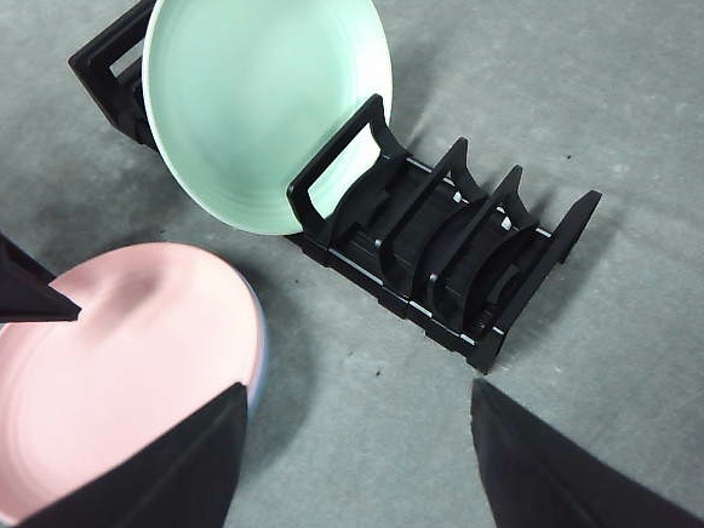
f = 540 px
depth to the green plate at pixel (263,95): 0.399 metres
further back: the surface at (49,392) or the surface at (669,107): the surface at (669,107)
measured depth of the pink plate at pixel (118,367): 0.381 metres
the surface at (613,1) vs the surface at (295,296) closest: the surface at (295,296)
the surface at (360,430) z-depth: 0.368 metres
